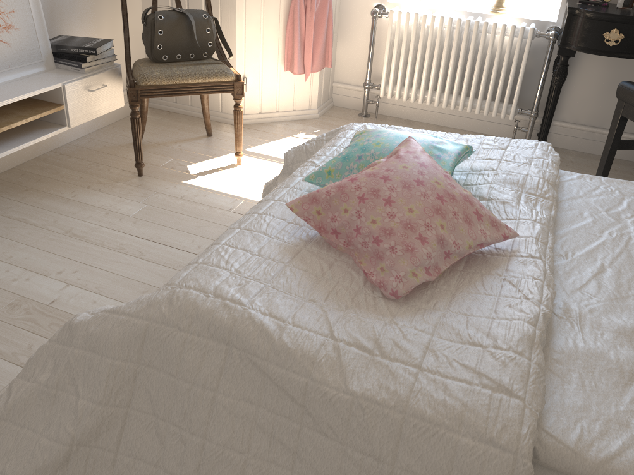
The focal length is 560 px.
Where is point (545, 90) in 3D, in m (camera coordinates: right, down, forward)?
(1.30, -0.84, 3.11)

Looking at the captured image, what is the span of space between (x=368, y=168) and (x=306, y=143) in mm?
748

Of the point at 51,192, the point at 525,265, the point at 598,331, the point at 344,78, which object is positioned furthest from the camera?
the point at 344,78

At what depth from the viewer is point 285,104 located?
327 centimetres

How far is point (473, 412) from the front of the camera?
853 millimetres

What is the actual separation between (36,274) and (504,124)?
261 cm

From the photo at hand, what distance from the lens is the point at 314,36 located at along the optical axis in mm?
3096

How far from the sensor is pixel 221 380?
1002mm

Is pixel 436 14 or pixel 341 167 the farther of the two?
pixel 436 14

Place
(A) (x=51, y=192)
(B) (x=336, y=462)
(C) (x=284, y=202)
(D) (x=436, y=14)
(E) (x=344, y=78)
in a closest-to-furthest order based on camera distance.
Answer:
1. (B) (x=336, y=462)
2. (C) (x=284, y=202)
3. (A) (x=51, y=192)
4. (D) (x=436, y=14)
5. (E) (x=344, y=78)

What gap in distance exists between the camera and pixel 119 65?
2560 mm

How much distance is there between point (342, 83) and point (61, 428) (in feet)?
9.45

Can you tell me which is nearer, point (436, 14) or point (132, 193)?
point (132, 193)

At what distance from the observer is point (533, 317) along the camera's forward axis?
990 millimetres

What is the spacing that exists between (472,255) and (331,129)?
2.14 m

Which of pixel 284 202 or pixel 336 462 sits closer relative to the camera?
pixel 336 462

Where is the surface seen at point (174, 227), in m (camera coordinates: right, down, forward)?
(-0.56, -0.04, 2.20)

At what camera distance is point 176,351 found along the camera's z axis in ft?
3.34

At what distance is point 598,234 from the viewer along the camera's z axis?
140 centimetres

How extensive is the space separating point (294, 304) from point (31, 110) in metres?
1.75

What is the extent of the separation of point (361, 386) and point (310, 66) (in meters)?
2.54

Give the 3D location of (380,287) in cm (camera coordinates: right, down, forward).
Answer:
(12, 9, 109)

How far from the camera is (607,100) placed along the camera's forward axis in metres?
3.02
